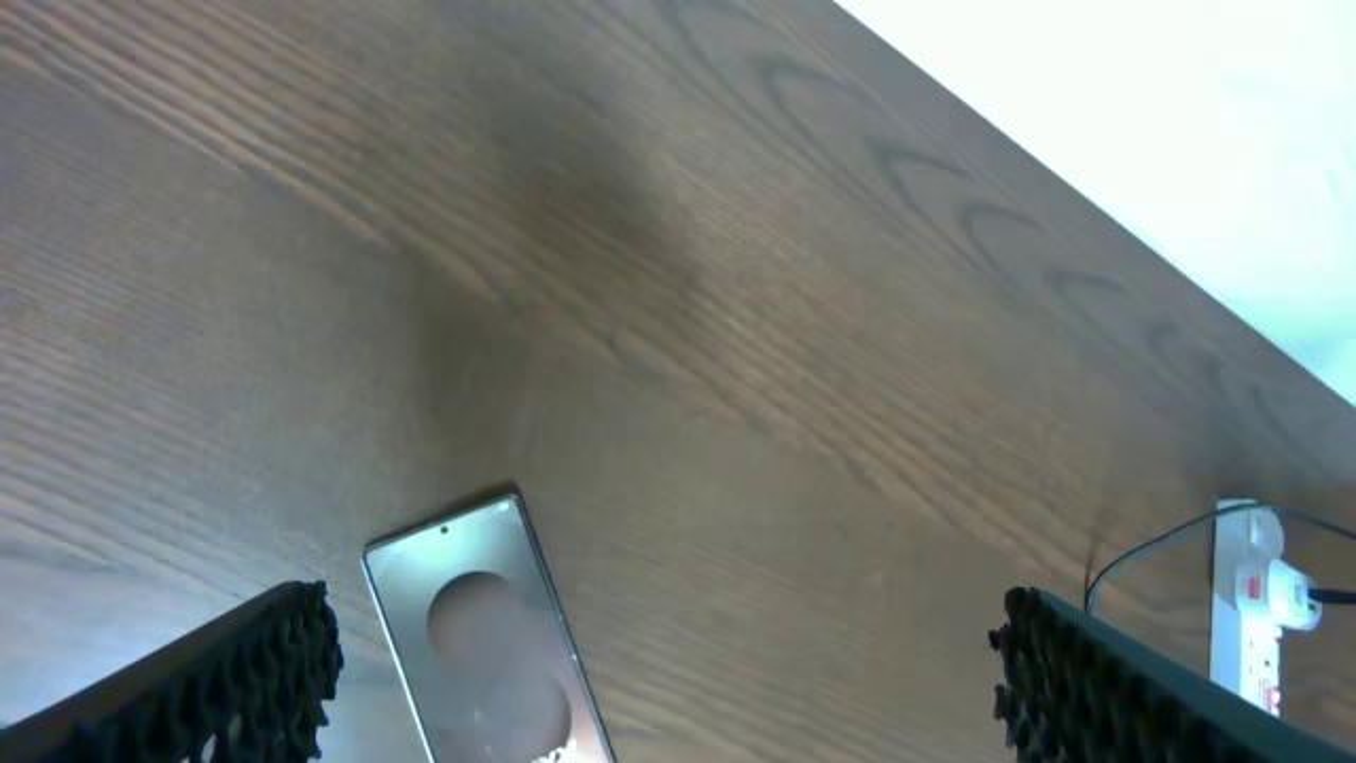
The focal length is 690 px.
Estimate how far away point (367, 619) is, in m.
0.32
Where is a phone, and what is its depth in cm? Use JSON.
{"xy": [458, 579], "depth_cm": 34.1}
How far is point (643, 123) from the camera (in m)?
0.44
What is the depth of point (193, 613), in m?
0.29
